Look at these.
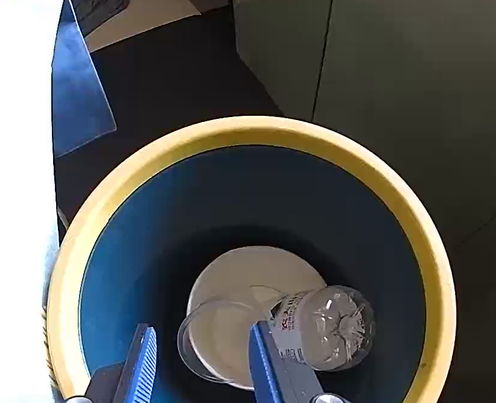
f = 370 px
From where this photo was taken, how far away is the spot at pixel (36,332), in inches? roughly 6.6 inches
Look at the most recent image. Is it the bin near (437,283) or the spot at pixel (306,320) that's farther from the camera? the spot at pixel (306,320)
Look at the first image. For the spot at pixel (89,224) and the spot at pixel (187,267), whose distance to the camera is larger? the spot at pixel (187,267)
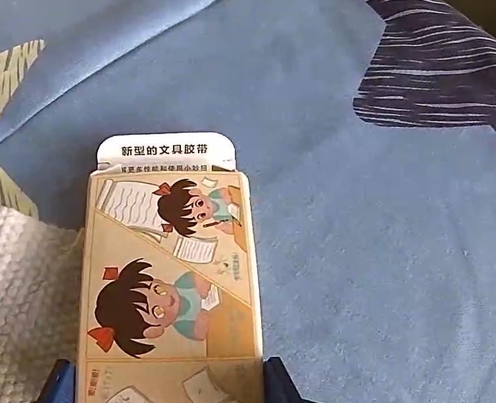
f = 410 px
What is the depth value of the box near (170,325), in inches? roughly 4.5 inches
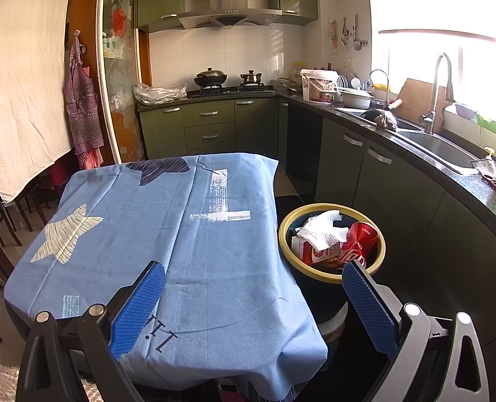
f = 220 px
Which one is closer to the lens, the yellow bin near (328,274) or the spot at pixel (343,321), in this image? the yellow bin near (328,274)
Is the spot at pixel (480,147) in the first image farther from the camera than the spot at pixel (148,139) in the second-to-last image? yes
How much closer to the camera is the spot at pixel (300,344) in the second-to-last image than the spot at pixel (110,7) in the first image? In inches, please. 48.5 inches
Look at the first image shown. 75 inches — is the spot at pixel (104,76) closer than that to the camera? yes
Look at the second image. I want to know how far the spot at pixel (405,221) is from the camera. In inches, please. roughly 6.3 inches
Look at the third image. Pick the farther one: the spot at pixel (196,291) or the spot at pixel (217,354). the spot at pixel (196,291)
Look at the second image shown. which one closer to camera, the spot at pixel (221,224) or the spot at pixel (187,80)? the spot at pixel (221,224)
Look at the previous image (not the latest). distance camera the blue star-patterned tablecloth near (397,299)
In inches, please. roughly 5.6 inches
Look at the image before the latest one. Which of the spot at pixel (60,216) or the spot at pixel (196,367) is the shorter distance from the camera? the spot at pixel (196,367)
